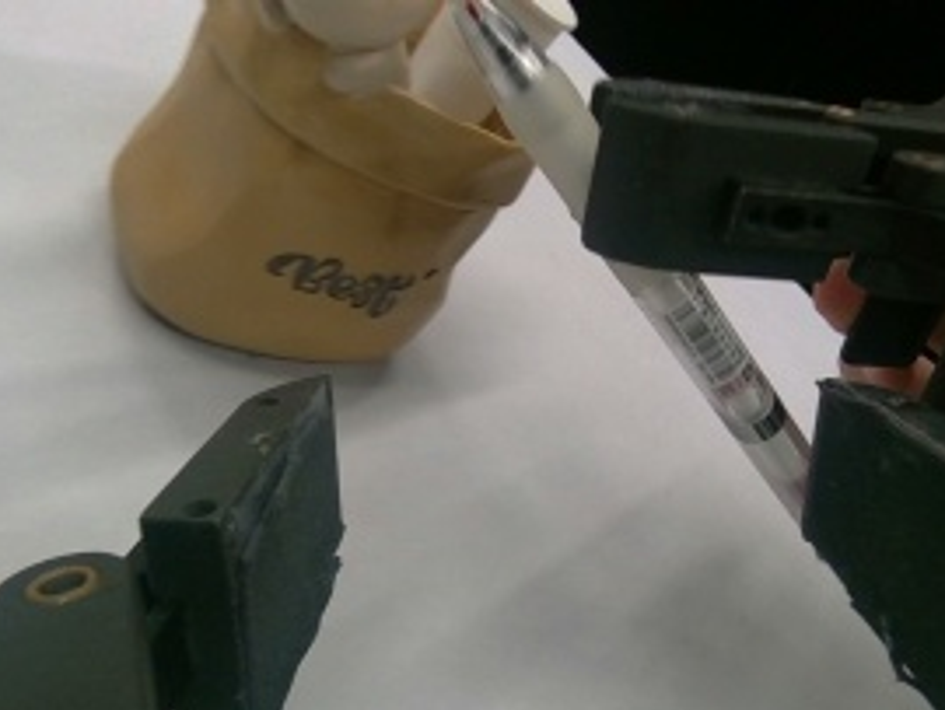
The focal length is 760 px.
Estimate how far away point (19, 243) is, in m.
0.169
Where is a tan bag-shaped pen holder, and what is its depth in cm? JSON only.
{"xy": [309, 201], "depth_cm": 15.3}
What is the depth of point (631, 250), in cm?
11.5
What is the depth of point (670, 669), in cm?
20.4
